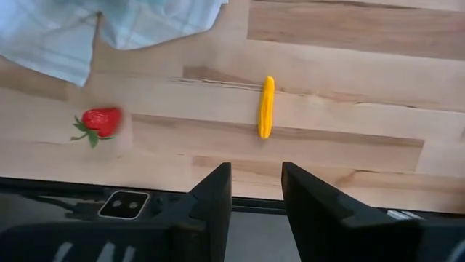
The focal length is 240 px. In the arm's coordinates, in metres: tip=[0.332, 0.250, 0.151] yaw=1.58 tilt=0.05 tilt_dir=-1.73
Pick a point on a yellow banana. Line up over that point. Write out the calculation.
Yellow banana: pixel (265, 113)
Going straight down, the gripper lands at: (255, 98)
Error right in the picture ≈ 0.011 m
Error up in the picture ≈ -0.014 m
Picture right, in the arm's axes = (cos(yaw), sin(yaw)) = (cos(1.58), sin(1.58)) = (-0.009, 1.000)
Picture up, in the arm's axes = (-sin(yaw), cos(yaw)) = (-1.000, -0.009)
Move = error right × picture right + error up × picture up = 0.011 × (-0.009, 1.000) + (-0.014) × (-1.000, -0.009) = (0.014, 0.011) m
New position = tip + move = (0.332, 0.250) + (0.014, 0.011) = (0.346, 0.261) m
Length of the move = √(0.014² + 0.011²) = 0.018 m
Lined up to begin with (within 0.02 m)? 0.018 < 0.02, so yes
